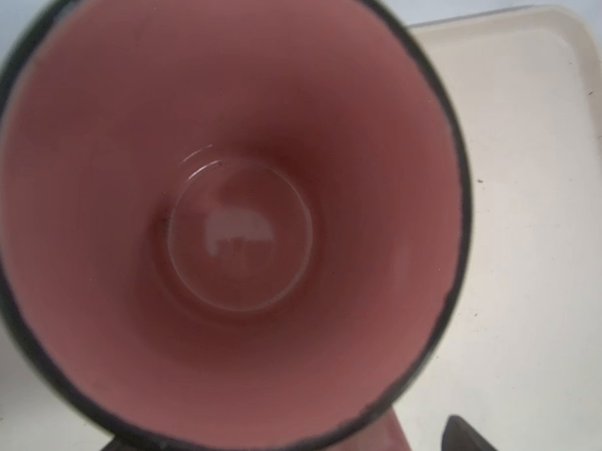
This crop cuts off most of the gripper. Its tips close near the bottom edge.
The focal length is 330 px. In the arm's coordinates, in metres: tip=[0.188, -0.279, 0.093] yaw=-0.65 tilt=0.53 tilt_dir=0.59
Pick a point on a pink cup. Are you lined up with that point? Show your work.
Pink cup: at (225, 207)
Going straight down, the gripper lands at: (296, 440)
Offset right in the image ≈ -0.021 m
Offset up in the image ≈ 0.072 m
Image right, in the arm's axes = (cos(yaw), sin(yaw)) = (cos(-0.65), sin(-0.65)) = (0.796, -0.605)
Image up, in the arm's axes = (-sin(yaw), cos(yaw)) = (0.605, 0.796)
Move = offset right * image right + offset up * image up = -0.021 * (0.796, -0.605) + 0.072 * (0.605, 0.796) = (0.027, 0.070) m
New position = tip + move = (0.188, -0.279) + (0.027, 0.070) = (0.215, -0.209) m
Distance to move = sqrt(0.027^2 + 0.070^2) = 0.075 m
Lined up (within 0.02 m)? 0.075 >= 0.02, so no
